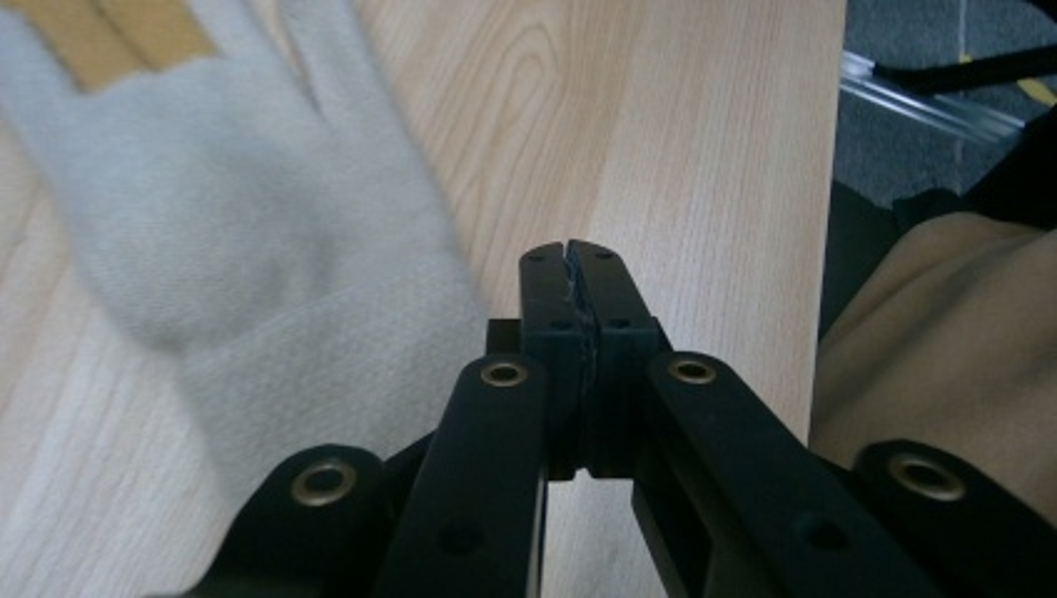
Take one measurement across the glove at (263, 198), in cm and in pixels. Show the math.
Physical size ~ 9.6 cm
Endpoints: (87, 283), (404, 132)
Size in pixels = sqrt((404 - 87)**2 + (283 - 132)**2) = 351 px
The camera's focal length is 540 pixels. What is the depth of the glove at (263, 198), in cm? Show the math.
Depth = focal length * physical size / size in pixels = 540 * 9.6 / 351 = 14.8 cm
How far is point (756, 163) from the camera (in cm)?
19.1
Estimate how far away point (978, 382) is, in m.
0.18
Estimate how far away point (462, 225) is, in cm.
16.8
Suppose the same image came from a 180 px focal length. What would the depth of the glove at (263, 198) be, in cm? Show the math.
Depth = focal length * physical size / size in pixels = 180 * 9.6 / 351 = 4.9 cm
